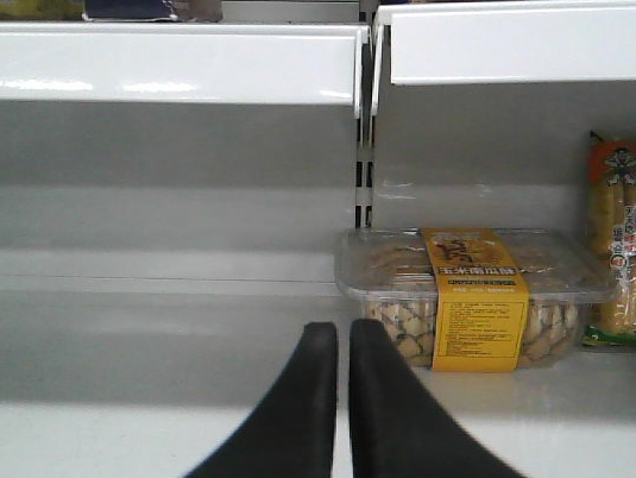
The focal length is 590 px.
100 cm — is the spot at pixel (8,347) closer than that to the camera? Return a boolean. true
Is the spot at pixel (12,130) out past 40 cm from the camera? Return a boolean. true
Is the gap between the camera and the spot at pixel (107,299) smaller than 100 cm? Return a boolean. true
